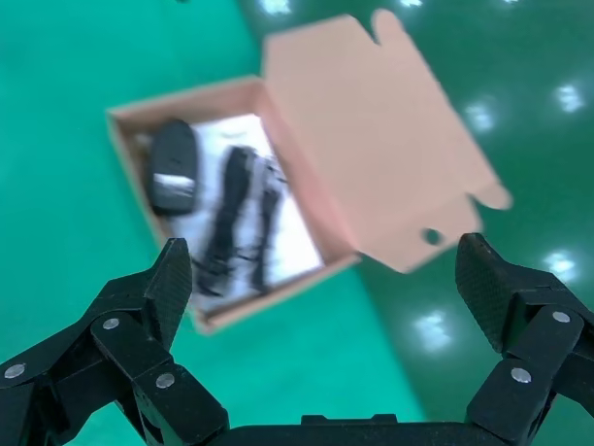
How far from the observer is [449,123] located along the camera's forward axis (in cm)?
54.0

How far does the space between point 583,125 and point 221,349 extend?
61.9 cm

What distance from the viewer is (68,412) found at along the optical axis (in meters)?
0.093

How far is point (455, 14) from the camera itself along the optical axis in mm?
639

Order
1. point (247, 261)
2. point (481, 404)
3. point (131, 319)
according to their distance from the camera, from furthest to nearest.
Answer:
point (247, 261)
point (131, 319)
point (481, 404)

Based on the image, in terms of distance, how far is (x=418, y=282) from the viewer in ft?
1.775

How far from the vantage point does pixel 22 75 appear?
46.5cm

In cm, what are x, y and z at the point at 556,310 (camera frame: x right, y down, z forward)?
(6.2, 2.1, 10.0)

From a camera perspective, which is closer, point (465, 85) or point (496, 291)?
point (496, 291)

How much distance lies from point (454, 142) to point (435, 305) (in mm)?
207

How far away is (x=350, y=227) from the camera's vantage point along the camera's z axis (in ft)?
1.451

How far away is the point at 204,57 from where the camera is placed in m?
0.544

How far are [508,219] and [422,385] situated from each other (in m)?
0.251

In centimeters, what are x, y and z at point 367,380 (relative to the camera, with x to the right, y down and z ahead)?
(7.9, 17.6, 47.2)

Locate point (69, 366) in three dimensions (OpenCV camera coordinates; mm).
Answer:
(-50, 32, 92)

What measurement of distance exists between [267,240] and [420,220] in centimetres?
17.4

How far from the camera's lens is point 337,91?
1.650ft

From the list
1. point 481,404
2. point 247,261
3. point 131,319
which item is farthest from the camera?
point 247,261

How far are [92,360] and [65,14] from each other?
553 mm

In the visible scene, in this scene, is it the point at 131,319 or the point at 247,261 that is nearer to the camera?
the point at 131,319

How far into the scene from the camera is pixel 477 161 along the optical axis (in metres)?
0.533

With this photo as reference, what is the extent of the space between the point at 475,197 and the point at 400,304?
0.162 metres

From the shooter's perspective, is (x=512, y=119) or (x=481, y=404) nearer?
(x=481, y=404)
